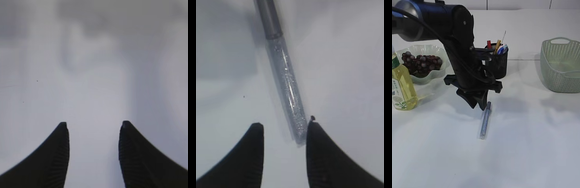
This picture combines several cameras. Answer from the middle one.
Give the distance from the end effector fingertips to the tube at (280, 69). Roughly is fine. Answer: 3 in
